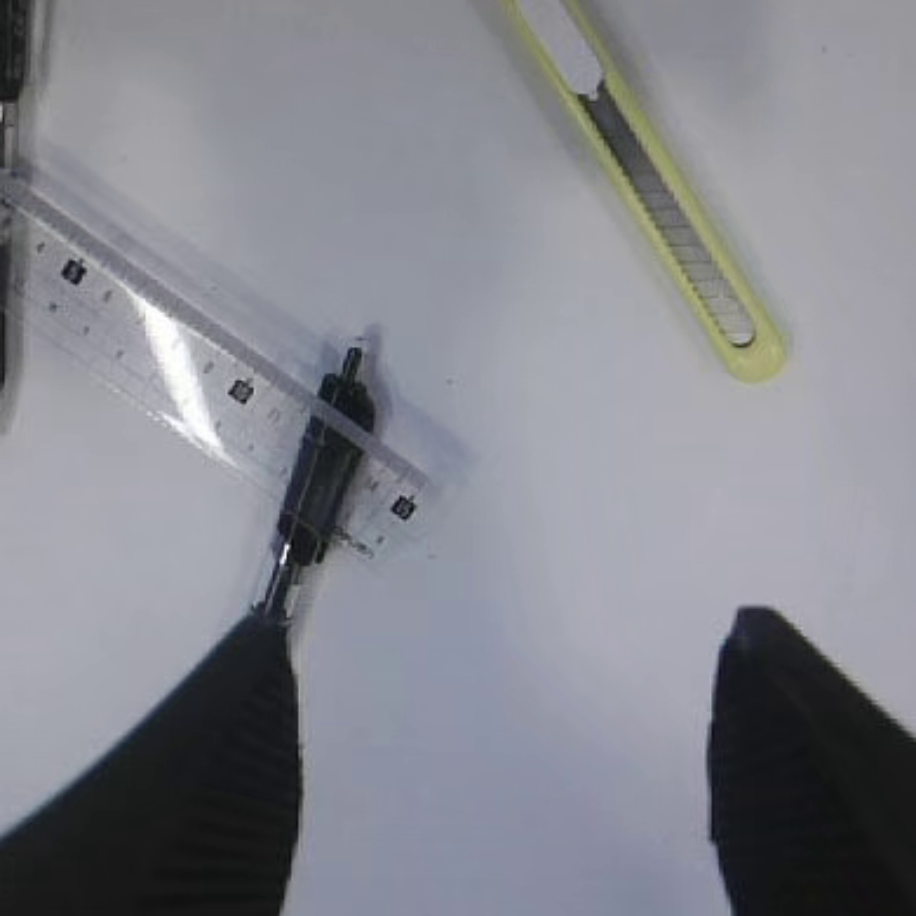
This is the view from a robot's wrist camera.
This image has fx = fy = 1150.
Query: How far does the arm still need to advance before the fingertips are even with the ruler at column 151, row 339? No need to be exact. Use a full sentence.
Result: Moving straight along its axis, the tool tip reaches the level of the ruler at column 151, row 339 after 17 cm.
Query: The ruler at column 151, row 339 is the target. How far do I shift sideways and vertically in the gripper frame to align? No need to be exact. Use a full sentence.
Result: Aligning the claw with the ruler at column 151, row 339 in the gripper frame takes 8 cm left and 3 cm down.
